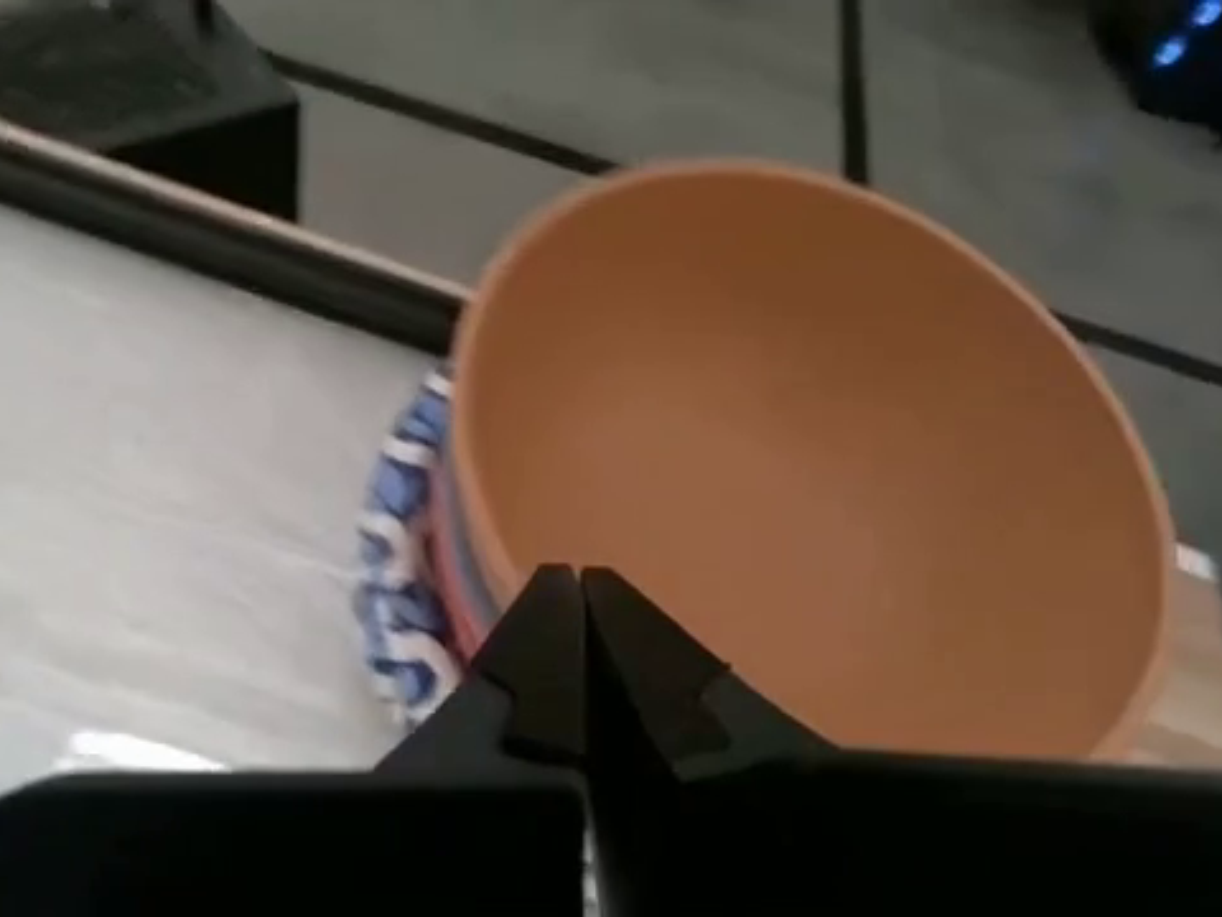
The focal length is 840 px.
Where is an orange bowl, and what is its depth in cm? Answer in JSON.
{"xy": [808, 434], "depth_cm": 22.8}
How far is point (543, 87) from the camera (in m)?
2.010
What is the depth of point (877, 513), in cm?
22.0
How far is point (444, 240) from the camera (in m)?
1.639
